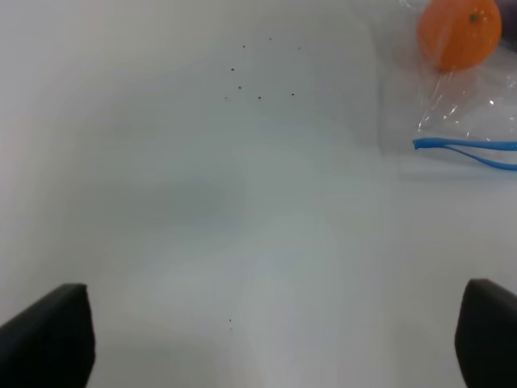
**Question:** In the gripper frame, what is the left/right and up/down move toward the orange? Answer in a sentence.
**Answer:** The lateral and vertical move bringing the gripper in line with the orange is 0.187 meters to the right and 0.035 meters up.

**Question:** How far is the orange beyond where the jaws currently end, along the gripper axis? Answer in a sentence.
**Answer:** The fingertips would come level with the orange after a forward move of 0.398 meters.

